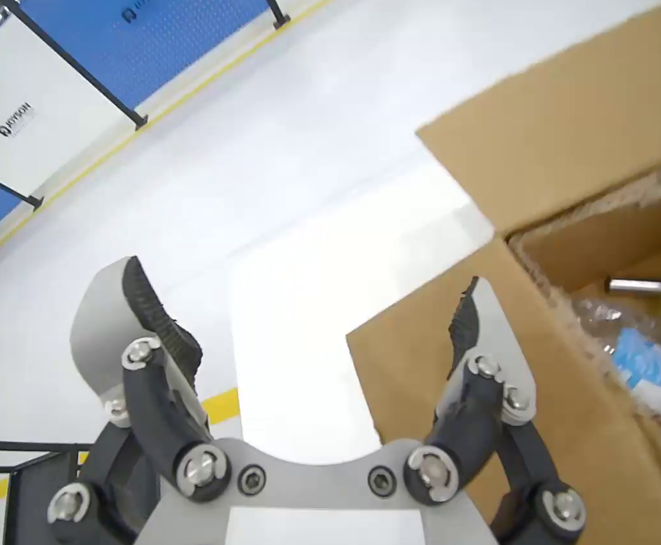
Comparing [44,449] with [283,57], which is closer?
[44,449]

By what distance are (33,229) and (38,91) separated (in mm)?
1139

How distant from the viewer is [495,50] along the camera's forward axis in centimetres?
131.3

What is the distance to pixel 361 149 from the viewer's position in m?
1.358

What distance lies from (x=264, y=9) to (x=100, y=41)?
3.923ft

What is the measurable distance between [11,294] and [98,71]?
1.823 metres

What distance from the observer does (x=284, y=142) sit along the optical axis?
1.593 meters

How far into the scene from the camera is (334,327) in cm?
36.2

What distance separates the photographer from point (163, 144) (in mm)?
2145

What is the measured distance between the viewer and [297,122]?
162.6 centimetres

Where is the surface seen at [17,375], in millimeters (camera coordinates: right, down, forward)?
(-1869, 621, 1666)

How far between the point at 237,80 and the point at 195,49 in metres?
0.505

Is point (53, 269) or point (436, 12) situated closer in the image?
point (436, 12)

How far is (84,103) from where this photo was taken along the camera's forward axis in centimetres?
224.9

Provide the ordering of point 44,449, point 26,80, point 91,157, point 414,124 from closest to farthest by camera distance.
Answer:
point 44,449, point 414,124, point 26,80, point 91,157

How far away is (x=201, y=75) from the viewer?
236.4 cm

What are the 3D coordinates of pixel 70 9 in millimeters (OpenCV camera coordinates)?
(-1720, -1746, 1775)
